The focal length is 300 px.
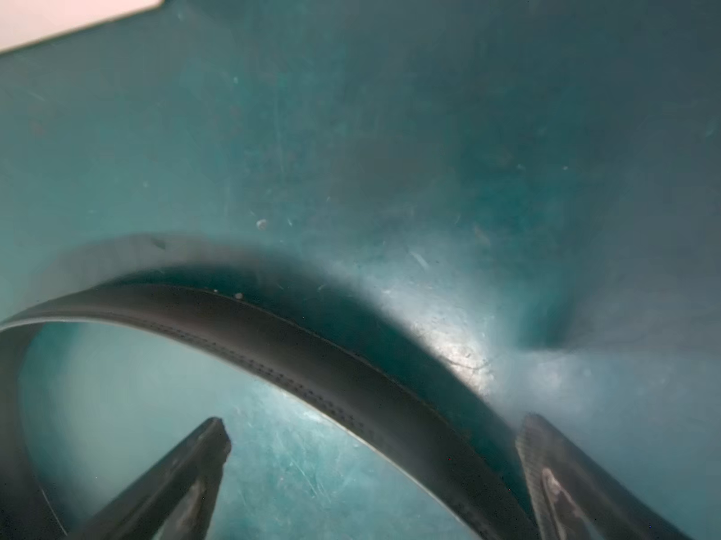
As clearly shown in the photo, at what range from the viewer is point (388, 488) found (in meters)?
0.16

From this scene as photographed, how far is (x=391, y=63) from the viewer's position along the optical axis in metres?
0.10

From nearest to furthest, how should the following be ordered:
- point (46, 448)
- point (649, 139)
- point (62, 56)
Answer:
point (649, 139)
point (62, 56)
point (46, 448)

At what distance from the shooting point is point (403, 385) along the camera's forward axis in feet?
0.45

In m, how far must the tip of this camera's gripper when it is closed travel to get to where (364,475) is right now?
0.09

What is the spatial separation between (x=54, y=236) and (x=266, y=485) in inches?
7.71

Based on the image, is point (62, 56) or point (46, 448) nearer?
point (62, 56)

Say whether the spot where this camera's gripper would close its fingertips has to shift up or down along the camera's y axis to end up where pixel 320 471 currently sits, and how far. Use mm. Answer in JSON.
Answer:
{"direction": "down", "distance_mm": 57}

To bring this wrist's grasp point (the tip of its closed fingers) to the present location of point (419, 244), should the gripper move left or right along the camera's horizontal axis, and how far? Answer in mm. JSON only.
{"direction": "right", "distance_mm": 21}

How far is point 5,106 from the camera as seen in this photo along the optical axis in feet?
0.56

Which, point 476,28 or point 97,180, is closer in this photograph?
point 476,28

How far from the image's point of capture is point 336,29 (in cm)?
10.4

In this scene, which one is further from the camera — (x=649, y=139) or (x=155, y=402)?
(x=155, y=402)

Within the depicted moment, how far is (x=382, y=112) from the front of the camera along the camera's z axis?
10.7 centimetres

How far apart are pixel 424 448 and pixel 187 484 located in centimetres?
7.8

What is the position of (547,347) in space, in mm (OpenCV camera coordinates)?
(70, 27, 112)

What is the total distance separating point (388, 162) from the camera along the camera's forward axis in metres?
0.11

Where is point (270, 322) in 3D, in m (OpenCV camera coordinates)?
(-0.040, 0.022, 0.137)

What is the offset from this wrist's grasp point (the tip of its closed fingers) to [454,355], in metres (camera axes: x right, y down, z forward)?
(0.037, -0.016, 0.030)

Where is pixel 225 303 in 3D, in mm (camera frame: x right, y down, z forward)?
(-64, 15, 145)

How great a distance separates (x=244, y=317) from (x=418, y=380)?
0.08m

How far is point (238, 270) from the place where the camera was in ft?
0.49

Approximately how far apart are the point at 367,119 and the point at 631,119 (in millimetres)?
80

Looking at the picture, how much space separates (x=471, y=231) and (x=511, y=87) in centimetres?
4.4

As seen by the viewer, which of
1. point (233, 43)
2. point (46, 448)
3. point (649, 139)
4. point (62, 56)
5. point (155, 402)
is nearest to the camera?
point (649, 139)

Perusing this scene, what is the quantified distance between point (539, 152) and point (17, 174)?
278mm

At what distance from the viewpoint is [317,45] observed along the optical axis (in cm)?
10.8
